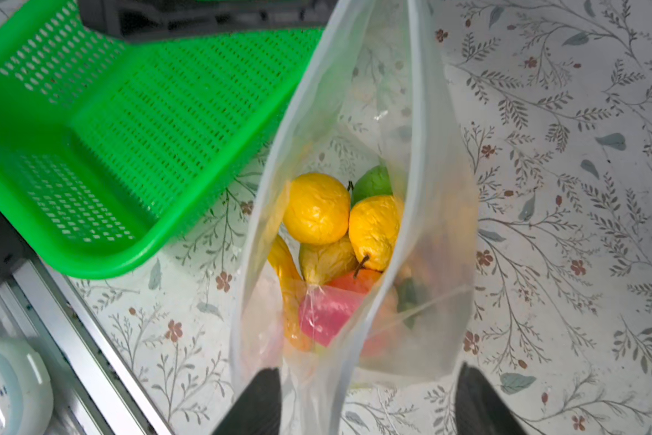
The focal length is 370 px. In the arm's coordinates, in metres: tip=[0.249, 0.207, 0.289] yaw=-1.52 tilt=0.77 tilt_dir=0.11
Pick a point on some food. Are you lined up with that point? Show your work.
Food: at (317, 206)
Going straight down, the gripper lands at: (366, 389)
Gap right in the image ≈ -0.047 m
Gap up in the image ≈ 0.085 m
Image right, in the arm's axes = (cos(yaw), sin(yaw)) = (cos(-1.52), sin(-1.52)) = (0.051, -0.999)
Image up, in the arm's axes = (-sin(yaw), cos(yaw)) = (0.999, 0.051)
Move = gap right · image right + gap up · image up = -0.047 · (0.051, -0.999) + 0.085 · (0.999, 0.051) = (0.083, 0.051) m
Goal = tip + move = (0.249, 0.207) + (0.083, 0.051) = (0.332, 0.258) m
Length of the move = √(0.083² + 0.051²) = 0.097 m
Lined up (within 0.02 m)? 0.097 ≥ 0.02, so no
